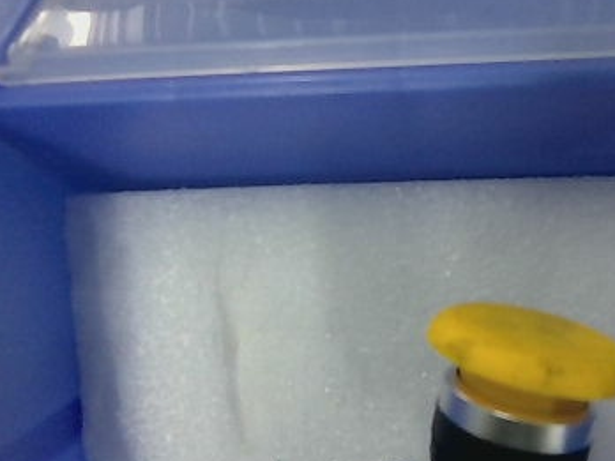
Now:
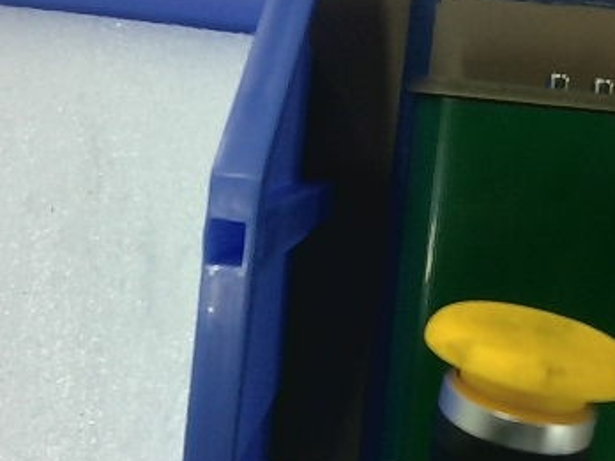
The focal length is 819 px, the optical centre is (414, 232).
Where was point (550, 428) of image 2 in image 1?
moved
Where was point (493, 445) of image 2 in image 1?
moved
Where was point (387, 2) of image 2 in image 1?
out of view
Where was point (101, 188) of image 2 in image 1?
hidden
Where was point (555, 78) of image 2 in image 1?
out of view
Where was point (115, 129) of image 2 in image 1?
hidden
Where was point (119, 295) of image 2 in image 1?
out of view
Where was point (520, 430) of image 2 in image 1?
moved
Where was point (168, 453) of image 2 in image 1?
out of view
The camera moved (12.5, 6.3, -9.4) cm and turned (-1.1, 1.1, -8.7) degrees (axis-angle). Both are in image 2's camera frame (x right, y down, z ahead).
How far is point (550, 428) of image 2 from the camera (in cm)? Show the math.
In image 1: it moved, so can't triangulate
Depth ≈ 13.7 cm
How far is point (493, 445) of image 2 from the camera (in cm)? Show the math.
In image 1: it moved, so can't triangulate
Depth ≈ 13.9 cm
